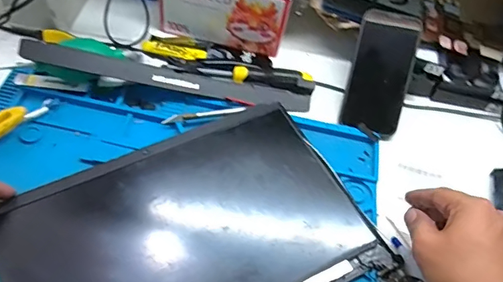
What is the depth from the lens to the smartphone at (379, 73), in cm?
54.5
